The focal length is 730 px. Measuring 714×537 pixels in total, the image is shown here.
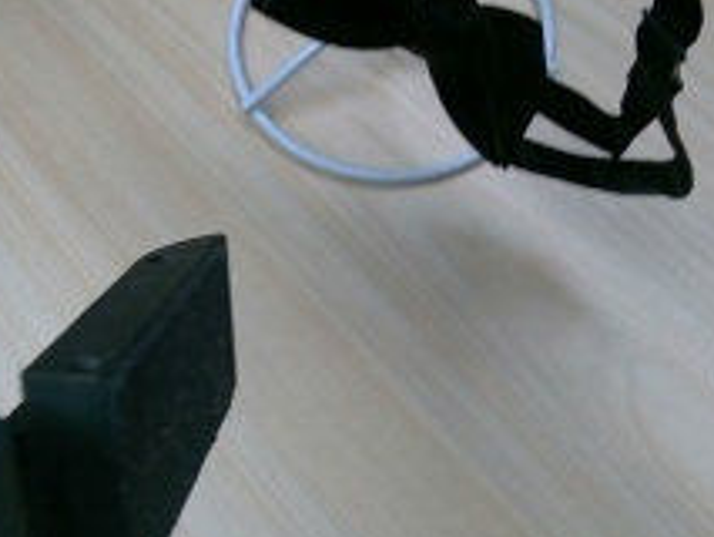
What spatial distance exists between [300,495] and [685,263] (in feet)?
0.53

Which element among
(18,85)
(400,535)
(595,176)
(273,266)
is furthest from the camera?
(18,85)

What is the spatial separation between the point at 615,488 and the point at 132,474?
0.21 meters

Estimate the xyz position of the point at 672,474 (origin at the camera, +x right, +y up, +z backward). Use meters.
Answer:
(0.107, -0.070, -0.242)

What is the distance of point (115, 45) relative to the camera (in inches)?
12.14

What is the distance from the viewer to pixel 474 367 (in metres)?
0.26

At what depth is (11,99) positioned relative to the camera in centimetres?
30.5

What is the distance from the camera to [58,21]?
314mm

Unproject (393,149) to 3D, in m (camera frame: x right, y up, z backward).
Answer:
(0.015, 0.047, -0.284)

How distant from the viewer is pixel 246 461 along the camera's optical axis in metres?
0.25

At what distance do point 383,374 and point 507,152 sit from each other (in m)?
0.09

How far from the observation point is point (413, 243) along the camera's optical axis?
0.27 metres

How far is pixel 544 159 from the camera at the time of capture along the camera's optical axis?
8.28 inches

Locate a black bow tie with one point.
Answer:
(470,41)

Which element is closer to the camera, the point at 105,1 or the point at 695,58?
the point at 695,58

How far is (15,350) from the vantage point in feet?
0.89

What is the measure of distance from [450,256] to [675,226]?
8.6 cm

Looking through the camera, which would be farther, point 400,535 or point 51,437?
point 400,535
